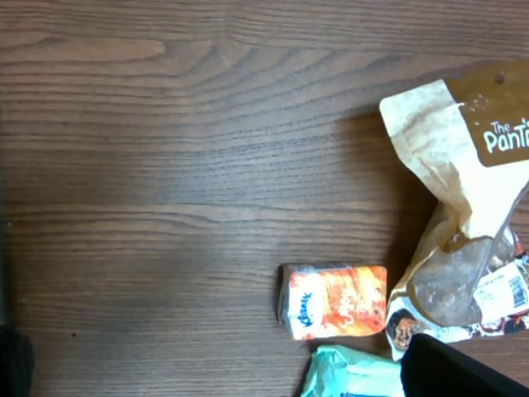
### If this photo were printed and then turned round through a full circle, which side would the packet near column 477, row 125 be on, right or left?
right

### Looking through the wrist camera, on which side of the gripper would you find the packet near column 477, row 125: right or left?
right

